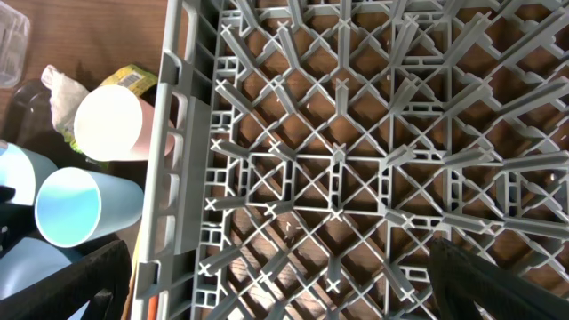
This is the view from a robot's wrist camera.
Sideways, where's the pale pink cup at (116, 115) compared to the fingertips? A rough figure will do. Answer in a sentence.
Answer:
To be in line with the pale pink cup at (116, 115), the fingertips should slide 0.16 m to the left.
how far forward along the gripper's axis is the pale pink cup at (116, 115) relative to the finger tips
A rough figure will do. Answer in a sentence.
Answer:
The along-axis distance from the fingertips to the pale pink cup at (116, 115) works out to 0.20 m.
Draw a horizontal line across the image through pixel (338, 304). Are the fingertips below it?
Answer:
No.
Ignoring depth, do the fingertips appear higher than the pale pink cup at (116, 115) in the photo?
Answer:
No.
